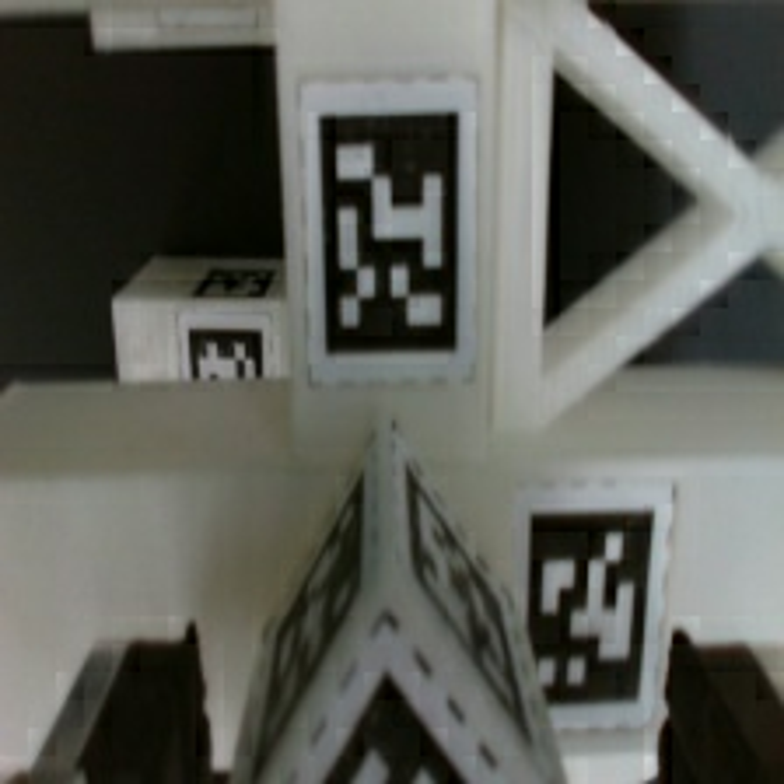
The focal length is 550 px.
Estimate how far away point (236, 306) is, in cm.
14.9
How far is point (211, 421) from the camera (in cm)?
9.3
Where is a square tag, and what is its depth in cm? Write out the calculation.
Position in the image: (390, 166)
Endpoints: (309, 232), (474, 232)
Span in pixels = 474 - 309 = 165 px
Actual span: about 2.4 cm
Depth = focal length * actual span / span in pixels = 550 * 2.4 / 165 = 8.0 cm
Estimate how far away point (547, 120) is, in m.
0.08
